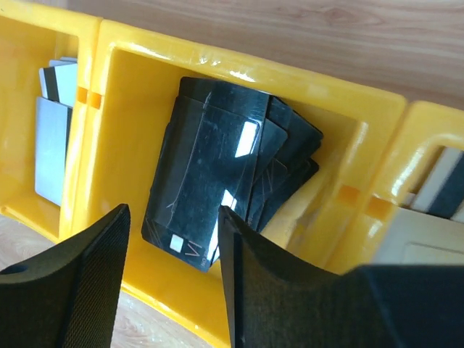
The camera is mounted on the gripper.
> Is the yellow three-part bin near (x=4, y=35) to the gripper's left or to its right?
left
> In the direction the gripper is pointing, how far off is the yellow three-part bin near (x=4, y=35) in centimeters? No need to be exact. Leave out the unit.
12
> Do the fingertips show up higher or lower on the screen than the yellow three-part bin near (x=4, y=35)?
lower
